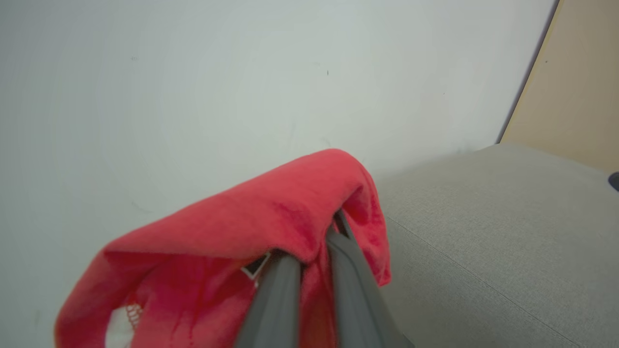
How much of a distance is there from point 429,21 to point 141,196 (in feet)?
2.701

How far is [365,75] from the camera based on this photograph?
1.943ft

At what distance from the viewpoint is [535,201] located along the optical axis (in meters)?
0.541

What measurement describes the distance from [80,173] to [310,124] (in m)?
0.431

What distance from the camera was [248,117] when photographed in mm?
463

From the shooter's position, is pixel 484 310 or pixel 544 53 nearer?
pixel 484 310

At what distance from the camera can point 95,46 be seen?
295mm

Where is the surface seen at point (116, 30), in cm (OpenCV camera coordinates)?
(-26.1, -20.8, 30.1)

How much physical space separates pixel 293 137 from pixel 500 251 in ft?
1.532

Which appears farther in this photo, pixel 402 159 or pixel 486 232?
pixel 402 159

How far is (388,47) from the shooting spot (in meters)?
0.595

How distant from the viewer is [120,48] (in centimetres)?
31.1

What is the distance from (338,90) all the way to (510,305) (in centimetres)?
52.8

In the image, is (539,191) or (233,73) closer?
(233,73)

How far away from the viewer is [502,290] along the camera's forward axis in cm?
37.2

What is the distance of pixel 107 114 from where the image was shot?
33.3 centimetres

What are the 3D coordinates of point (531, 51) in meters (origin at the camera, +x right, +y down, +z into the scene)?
(1.158, -0.698, 1.169)

